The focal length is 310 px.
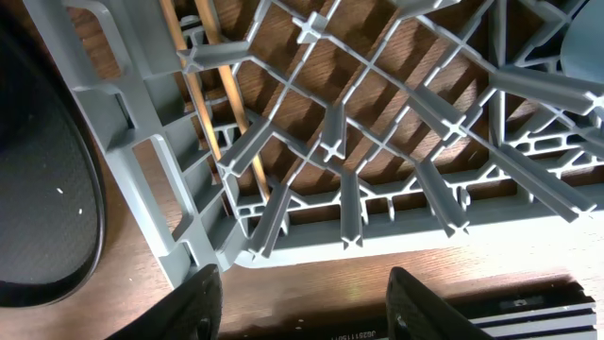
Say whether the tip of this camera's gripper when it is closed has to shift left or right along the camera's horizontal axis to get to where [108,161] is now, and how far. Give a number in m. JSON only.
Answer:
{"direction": "left", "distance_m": 0.092}

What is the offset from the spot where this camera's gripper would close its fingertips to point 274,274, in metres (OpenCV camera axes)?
(-0.023, 0.063, 0.190)

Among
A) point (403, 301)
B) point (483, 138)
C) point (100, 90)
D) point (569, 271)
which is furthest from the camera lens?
point (569, 271)

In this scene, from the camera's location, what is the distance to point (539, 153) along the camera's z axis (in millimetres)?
195

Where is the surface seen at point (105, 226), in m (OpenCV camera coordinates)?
(-0.176, 0.052, 0.276)

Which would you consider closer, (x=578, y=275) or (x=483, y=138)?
(x=483, y=138)

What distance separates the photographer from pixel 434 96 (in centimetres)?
15.7

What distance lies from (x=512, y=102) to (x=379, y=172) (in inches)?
3.85

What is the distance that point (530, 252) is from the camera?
24.6cm

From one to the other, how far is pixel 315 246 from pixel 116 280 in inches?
8.70

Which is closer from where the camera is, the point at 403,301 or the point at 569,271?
the point at 403,301

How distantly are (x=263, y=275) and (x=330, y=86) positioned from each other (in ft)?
0.598

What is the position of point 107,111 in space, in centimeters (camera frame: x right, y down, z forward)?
(-9.3, -2.8, 14.8)

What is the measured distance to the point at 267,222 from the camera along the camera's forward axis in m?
0.186

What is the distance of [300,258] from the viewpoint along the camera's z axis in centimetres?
24.2

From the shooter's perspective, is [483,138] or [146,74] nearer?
[146,74]

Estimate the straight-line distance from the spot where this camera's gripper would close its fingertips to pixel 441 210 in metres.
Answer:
0.097

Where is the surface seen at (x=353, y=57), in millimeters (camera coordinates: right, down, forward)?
(36, -74, 202)

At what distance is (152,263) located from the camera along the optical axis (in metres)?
0.296

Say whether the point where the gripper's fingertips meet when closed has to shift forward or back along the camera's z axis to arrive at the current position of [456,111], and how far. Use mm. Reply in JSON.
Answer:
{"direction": "forward", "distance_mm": 32}

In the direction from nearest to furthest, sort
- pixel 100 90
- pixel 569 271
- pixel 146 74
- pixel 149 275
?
1. pixel 100 90
2. pixel 146 74
3. pixel 569 271
4. pixel 149 275

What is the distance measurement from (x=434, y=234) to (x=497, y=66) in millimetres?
116

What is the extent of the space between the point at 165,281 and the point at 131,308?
0.207ft

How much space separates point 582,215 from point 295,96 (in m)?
0.168

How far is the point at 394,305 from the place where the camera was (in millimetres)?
86

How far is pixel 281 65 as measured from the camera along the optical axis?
8.30 inches

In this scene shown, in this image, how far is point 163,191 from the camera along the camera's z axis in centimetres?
26.3
